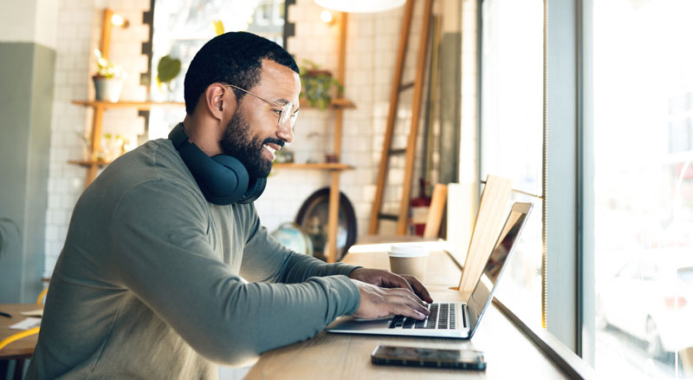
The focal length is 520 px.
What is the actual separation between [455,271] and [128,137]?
13.7 feet

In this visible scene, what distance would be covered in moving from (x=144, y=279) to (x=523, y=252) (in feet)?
5.38

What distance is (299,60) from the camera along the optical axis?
5.07 metres

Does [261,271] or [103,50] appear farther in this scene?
[103,50]

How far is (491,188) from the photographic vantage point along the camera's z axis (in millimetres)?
1609

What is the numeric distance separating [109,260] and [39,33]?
17.0ft

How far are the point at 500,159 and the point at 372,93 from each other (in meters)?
2.42

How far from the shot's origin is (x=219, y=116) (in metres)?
1.37

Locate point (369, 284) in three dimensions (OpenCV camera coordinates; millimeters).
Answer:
(60, 245, 1350)

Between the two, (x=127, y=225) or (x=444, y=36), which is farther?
(x=444, y=36)

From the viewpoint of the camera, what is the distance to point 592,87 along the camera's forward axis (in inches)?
60.2

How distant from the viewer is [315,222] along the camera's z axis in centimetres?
499

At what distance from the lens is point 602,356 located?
57.0 inches

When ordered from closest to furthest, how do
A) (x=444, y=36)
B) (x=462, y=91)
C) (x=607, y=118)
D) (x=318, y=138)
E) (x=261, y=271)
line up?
(x=607, y=118) < (x=261, y=271) < (x=462, y=91) < (x=444, y=36) < (x=318, y=138)

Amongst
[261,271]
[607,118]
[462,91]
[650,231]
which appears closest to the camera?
[650,231]

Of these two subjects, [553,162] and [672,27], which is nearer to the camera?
[672,27]

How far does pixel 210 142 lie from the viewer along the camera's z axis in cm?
138

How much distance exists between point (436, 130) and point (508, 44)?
2.16 metres

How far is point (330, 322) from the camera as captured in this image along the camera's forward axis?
1.08 m

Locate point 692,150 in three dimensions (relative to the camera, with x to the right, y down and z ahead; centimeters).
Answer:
(67, -8, 101)

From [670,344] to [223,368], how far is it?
2696 millimetres

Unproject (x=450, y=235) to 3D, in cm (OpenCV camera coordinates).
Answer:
(65, 28, 323)

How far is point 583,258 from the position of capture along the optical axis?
1.57 meters
